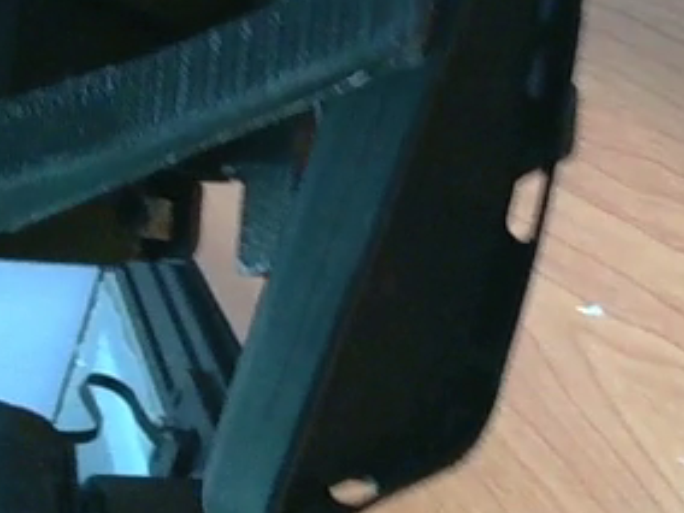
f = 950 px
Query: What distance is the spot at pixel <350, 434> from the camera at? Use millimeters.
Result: 120 millimetres
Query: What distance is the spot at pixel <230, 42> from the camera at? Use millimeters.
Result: 105 millimetres
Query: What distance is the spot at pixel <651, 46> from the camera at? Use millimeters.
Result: 259 millimetres
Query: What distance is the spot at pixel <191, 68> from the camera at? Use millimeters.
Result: 106 millimetres
